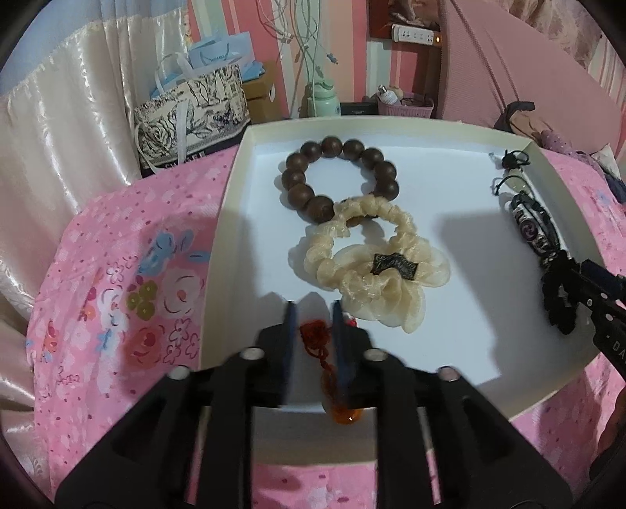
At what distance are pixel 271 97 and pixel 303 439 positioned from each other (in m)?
0.715

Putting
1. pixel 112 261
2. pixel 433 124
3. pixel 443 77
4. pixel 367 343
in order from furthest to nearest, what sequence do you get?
pixel 443 77, pixel 433 124, pixel 112 261, pixel 367 343

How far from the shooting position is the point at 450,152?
0.206 m

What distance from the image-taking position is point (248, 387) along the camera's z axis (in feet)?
0.208

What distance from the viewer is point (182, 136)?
0.350 m

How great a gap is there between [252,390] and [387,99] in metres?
0.862

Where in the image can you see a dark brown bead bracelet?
(337,176)

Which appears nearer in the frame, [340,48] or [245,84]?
[245,84]

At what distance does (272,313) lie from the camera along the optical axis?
0.141 metres

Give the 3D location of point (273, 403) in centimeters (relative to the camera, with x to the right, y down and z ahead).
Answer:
(-1.2, 4.8, 6.5)

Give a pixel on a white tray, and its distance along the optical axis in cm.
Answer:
(243,204), 17.5 cm

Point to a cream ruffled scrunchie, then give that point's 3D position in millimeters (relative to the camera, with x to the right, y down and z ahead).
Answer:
(376, 259), at (36, 5, 135)

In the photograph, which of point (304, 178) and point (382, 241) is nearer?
point (382, 241)

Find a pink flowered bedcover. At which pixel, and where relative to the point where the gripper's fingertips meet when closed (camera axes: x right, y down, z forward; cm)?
(117,274), offset (-16.3, -1.4, 2.3)

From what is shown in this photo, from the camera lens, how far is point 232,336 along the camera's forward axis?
13.2cm

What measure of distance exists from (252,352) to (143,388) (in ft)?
0.369

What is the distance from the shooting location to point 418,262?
0.134 metres

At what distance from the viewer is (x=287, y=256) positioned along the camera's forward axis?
0.528 ft

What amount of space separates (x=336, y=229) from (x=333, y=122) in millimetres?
111

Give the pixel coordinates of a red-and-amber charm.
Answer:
(333, 376)

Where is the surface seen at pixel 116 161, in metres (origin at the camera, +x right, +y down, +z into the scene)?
(-0.297, -0.133, 0.259)

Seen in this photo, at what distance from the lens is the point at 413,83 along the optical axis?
692 mm
